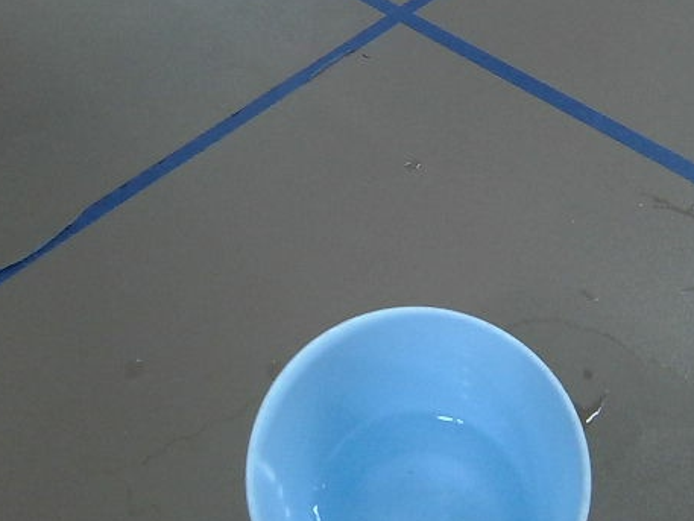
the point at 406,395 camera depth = 20.2 cm.
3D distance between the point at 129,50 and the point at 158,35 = 1.9 cm.
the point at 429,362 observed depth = 18.9 cm.
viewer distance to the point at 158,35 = 40.0 cm.
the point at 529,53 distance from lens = 35.6 cm.
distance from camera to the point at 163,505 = 24.2 cm.
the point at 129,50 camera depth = 39.4 cm.
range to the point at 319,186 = 31.9 cm.
